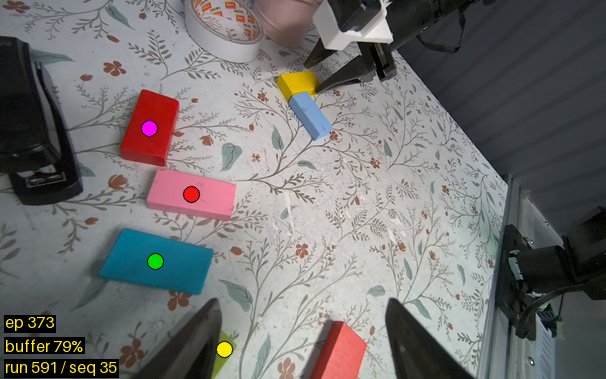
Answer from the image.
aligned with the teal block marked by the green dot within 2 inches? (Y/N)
N
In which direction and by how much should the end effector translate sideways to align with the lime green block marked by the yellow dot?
Left 2.0 inches
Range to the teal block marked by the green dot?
5.5 inches
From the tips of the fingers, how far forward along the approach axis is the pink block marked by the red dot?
3.4 inches
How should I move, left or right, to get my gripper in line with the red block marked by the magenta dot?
Left
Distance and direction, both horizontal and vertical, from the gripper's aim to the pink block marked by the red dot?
Left 3.5 inches; up 0.3 inches
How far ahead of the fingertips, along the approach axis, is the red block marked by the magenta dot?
4.5 inches
